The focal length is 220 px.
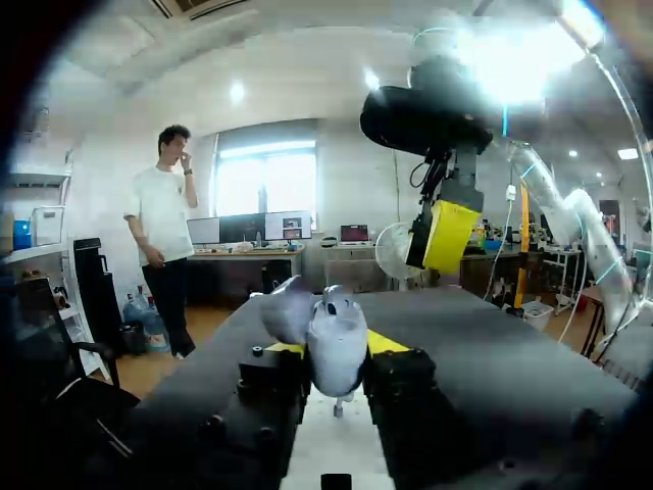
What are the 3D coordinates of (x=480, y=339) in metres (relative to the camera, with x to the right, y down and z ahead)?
(0.266, 0.166, 0.307)

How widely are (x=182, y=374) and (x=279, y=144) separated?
312.0 cm

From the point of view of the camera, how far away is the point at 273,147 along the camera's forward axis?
9.098 ft

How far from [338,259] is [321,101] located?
2004mm

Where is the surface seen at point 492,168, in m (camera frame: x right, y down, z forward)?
(2.399, -1.243, 2.489)

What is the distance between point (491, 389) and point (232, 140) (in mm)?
3643

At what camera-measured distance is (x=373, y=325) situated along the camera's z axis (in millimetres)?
430

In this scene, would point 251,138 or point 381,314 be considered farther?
point 251,138

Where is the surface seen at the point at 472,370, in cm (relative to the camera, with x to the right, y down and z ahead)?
(19.9, 17.5, 22.9)

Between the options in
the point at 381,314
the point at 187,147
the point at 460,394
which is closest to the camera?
the point at 460,394

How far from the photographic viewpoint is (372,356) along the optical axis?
0.089 metres

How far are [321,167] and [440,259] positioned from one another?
290.6 centimetres

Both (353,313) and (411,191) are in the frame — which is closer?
(353,313)

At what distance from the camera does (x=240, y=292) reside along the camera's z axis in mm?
2781

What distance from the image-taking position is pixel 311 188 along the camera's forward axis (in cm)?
286.4

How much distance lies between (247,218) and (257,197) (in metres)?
0.549

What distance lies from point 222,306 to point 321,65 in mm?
3004

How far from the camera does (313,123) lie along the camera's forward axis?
2710 mm

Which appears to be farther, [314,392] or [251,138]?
[251,138]

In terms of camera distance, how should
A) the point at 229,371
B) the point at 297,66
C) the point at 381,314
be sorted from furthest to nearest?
the point at 297,66, the point at 381,314, the point at 229,371

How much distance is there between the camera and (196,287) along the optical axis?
267.4 centimetres

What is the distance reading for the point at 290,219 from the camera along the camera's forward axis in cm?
251.2

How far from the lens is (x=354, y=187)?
110.39 inches
